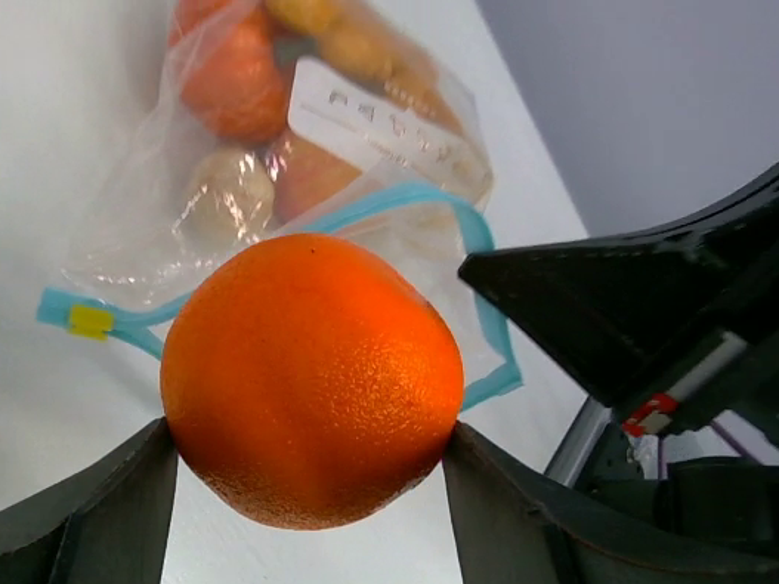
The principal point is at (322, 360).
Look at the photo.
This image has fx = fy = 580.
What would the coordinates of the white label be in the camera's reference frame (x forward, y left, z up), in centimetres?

26.1, -1.5, 10.7

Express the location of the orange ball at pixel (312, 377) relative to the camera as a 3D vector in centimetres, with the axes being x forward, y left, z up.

11.8, 0.2, -0.4

